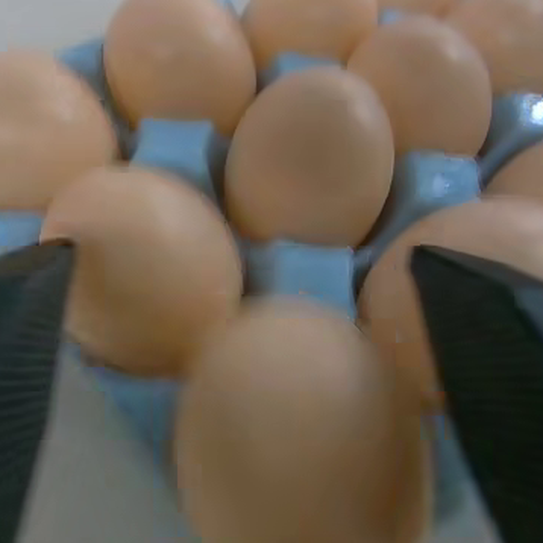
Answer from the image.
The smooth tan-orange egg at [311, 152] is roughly 1.4 inches across.
